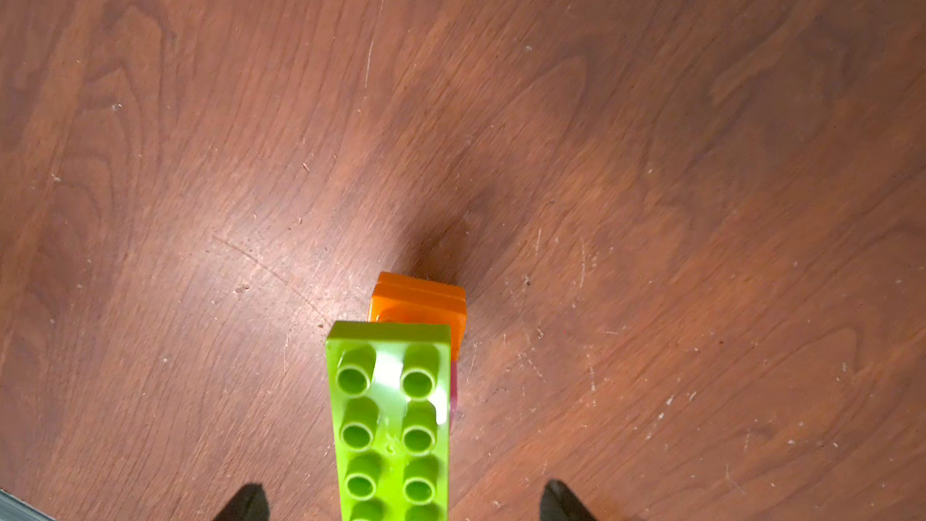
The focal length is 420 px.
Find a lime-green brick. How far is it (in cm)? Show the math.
Pixel: (386, 361)
Opposite edges: (333, 433), (448, 436)
Apparent size = √((448 - 333)² + (436 - 433)²) = 115 px
Actual size ≈ 3.4 cm
Depth = focal length · actual size / apparent size = 420 · 3.4 / 115 = 12.4 cm
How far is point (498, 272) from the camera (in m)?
0.17
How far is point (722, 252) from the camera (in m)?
0.16
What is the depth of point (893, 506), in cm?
18.9
